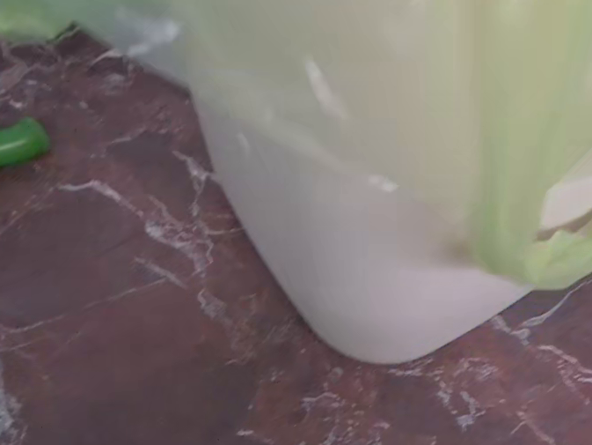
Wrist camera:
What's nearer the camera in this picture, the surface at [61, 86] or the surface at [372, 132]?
surface at [372, 132]
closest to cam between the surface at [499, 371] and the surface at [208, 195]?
surface at [499, 371]
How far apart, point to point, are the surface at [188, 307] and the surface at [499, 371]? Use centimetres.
16.5
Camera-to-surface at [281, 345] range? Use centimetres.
30.2
